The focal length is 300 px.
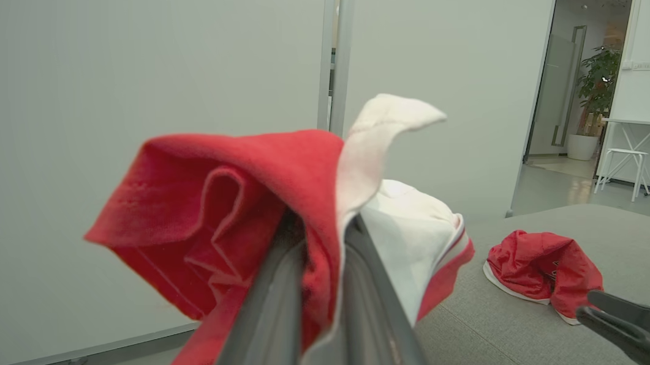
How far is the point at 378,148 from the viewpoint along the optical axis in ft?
0.274

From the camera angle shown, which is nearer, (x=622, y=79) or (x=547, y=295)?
(x=547, y=295)

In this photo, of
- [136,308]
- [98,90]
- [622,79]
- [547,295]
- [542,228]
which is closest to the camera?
[547,295]

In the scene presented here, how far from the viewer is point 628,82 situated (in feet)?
9.530

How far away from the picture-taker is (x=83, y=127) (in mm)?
542

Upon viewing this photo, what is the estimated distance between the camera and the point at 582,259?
441mm

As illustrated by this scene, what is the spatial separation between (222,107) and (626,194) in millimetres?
4149

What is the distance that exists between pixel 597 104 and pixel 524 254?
518.1cm

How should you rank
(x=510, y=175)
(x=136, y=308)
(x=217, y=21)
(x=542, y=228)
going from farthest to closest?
(x=510, y=175) > (x=542, y=228) > (x=136, y=308) > (x=217, y=21)

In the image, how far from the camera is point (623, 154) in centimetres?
313.4

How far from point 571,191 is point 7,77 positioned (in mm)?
4140

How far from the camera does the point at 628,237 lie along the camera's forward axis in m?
0.781

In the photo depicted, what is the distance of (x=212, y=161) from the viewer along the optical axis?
0.079 meters

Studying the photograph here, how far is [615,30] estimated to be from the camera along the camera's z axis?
3.973 m

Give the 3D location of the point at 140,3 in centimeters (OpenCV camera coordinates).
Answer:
(-35.1, -34.3, 53.6)

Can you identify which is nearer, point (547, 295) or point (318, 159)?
point (318, 159)

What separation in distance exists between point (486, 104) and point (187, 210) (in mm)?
1265

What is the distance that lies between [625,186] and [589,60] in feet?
6.337

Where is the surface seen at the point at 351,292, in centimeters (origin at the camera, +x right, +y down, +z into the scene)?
(0.6, 2.4, 6.6)

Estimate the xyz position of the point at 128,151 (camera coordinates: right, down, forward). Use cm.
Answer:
(-39.9, -6.2, 59.1)

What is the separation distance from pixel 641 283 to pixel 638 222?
52.5 cm

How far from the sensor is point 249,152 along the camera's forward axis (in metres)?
0.069

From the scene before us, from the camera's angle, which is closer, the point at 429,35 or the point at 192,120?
the point at 192,120
